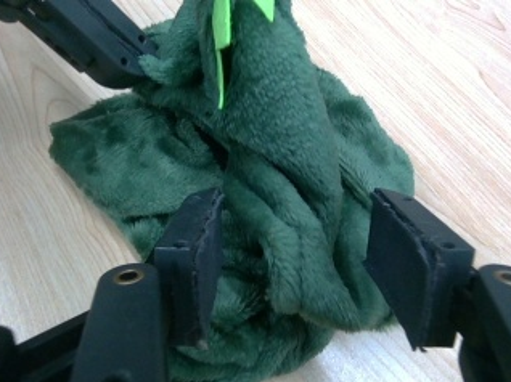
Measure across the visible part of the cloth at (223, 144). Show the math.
True span ≈ 15.2 cm
Opposite edges: (158, 24), (329, 340)
Span in the image = √((329 − 158)² + (340 − 24)²) = 359 px
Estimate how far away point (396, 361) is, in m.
0.147
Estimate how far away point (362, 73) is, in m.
0.220
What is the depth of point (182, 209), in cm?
8.9
